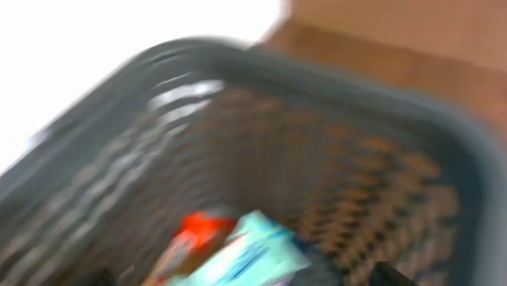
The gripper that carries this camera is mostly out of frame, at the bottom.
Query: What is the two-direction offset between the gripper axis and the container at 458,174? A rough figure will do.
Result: Right 161 millimetres, then down 23 millimetres.
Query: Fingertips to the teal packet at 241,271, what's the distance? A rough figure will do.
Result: Approx. 256 millimetres.
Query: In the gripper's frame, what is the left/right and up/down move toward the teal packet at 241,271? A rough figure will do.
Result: Right 15 millimetres, then down 172 millimetres.
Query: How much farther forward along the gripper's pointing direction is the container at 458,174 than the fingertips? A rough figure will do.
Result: Approx. 124 millimetres.
